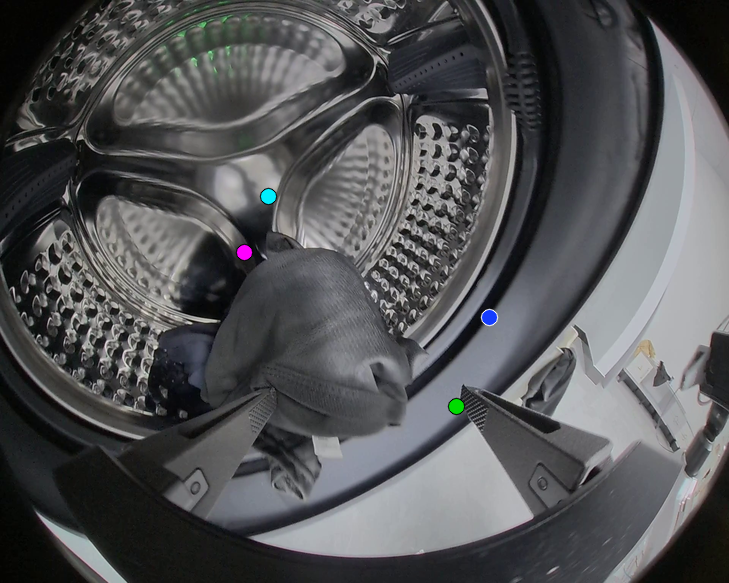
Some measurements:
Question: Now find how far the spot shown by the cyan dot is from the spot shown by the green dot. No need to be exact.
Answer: 11 inches

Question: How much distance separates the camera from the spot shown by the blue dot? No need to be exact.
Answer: 5 inches

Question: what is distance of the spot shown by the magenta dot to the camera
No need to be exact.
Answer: 9 inches

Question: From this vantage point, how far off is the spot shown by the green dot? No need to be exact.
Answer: 5 inches

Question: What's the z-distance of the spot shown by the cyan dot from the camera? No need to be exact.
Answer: 8 inches

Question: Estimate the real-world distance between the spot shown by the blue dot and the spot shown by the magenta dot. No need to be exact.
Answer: 11 inches

